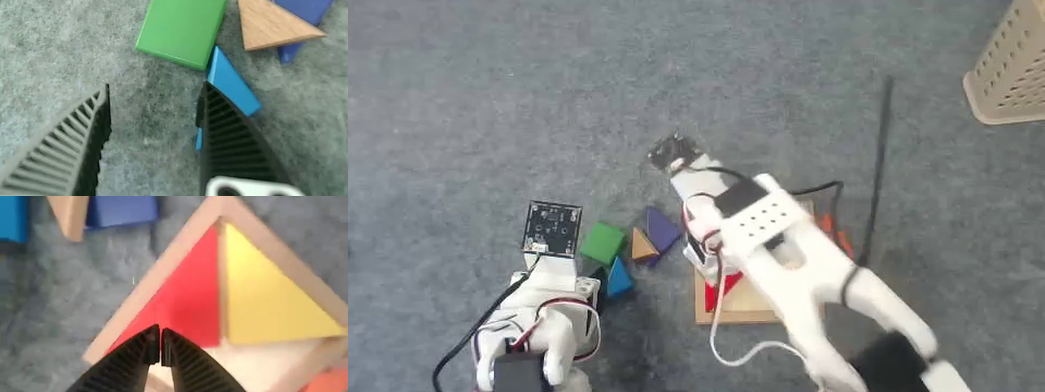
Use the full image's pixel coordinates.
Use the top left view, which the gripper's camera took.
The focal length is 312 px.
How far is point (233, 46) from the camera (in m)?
0.140
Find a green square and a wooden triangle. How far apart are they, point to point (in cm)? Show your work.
Green square: pixel (181, 23), depth ~ 13.6 cm
Wooden triangle: pixel (271, 23), depth ~ 12.6 cm
Gap across the image ~ 3.5 cm
Depth gap = 13.6 - 12.6 = 1.0 cm
Distance = sqrt(gap across the image**2 + depth gap**2) = sqrt(3.5**2 + 1.0**2) = 3.6 cm
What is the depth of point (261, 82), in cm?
13.7
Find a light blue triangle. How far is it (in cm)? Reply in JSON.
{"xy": [230, 88], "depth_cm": 12.5}
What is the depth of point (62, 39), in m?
0.148
